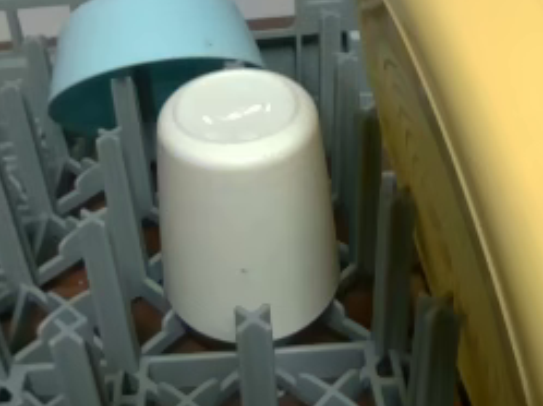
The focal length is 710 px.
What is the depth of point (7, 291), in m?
0.334
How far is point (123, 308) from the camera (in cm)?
26.8
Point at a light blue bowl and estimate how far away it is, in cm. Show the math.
Pixel: (153, 31)
Opposite edges: (50, 96), (234, 4)
Size in pixels = √((234 − 50)² + (96 − 4)²) = 206 px
Physical size ≈ 10.3 cm
Depth = focal length × physical size / size in pixels = 710 × 10.3 / 206 = 35.5 cm
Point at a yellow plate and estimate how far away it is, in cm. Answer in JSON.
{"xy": [537, 236], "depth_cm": 11.8}
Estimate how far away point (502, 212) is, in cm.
12.1
